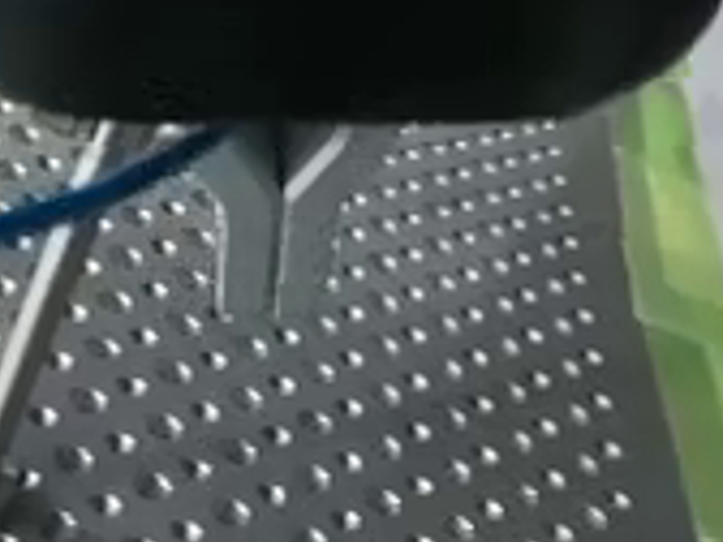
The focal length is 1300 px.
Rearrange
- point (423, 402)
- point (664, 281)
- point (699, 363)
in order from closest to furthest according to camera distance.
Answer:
point (423, 402) < point (699, 363) < point (664, 281)

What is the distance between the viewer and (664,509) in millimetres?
385

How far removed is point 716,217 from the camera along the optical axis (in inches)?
21.23

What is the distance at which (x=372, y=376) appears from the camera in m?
0.374

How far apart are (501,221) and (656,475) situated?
0.110m

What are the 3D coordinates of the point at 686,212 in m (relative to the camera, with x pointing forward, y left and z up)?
(0.528, -0.124, 0.023)

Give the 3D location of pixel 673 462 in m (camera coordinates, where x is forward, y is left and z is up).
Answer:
(0.404, -0.090, -0.056)

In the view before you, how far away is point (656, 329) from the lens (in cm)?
45.5

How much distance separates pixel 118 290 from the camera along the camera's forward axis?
1.163ft

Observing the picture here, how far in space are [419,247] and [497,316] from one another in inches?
1.33

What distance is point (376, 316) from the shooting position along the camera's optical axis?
0.395m

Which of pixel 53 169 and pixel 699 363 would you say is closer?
pixel 53 169

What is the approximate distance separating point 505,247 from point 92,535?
209 millimetres

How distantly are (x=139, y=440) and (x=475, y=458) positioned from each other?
0.099 meters

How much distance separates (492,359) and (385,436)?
60 millimetres

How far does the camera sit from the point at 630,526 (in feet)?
1.225

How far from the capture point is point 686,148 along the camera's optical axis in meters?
0.574

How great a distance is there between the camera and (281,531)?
317 mm

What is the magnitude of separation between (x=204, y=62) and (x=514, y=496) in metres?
0.288

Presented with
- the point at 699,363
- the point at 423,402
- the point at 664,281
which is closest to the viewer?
the point at 423,402

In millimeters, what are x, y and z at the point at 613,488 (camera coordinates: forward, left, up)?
(383, -69, -61)
